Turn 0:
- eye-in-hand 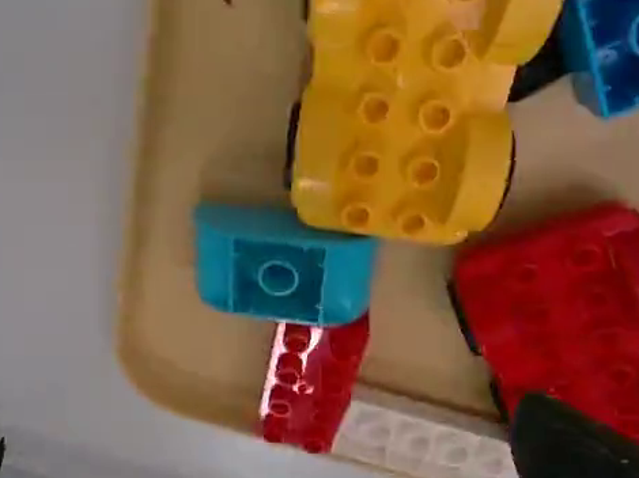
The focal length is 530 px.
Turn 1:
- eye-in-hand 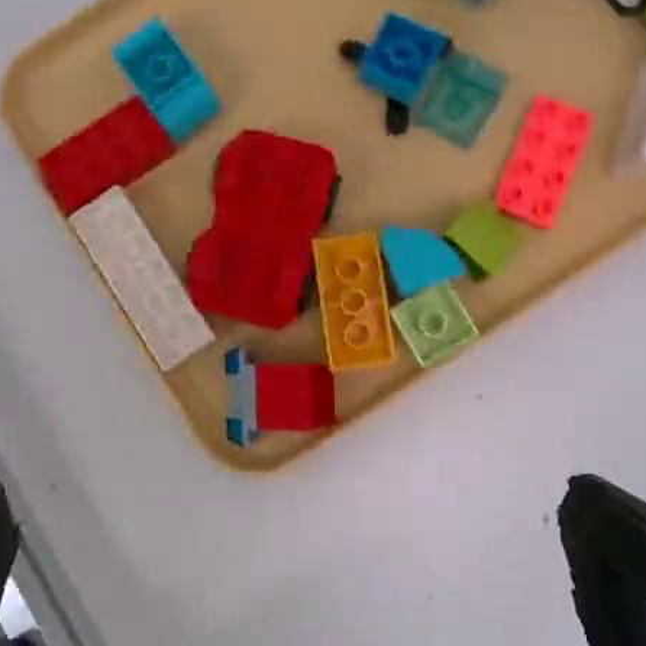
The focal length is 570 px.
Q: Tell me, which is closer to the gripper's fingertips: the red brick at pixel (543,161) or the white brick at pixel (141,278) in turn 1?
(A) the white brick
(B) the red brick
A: (A) the white brick
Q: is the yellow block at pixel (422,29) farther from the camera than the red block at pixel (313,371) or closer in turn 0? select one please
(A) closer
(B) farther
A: (A) closer
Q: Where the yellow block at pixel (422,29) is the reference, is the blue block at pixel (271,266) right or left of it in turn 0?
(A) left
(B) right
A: (A) left
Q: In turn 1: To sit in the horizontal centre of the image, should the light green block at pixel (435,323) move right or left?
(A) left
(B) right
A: (A) left
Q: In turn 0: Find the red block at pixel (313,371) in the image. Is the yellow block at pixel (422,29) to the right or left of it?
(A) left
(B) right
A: (B) right
